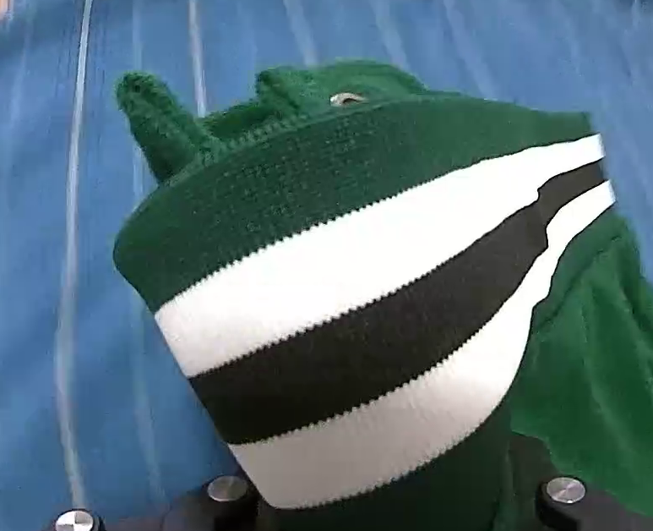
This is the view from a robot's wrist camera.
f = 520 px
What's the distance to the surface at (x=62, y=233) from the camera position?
219 mm.
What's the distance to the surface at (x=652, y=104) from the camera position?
391 mm.
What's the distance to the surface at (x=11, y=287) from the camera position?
205 mm.
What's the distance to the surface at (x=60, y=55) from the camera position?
252 mm.
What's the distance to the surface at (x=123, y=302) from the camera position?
216 mm.
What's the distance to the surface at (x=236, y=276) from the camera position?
60 mm.
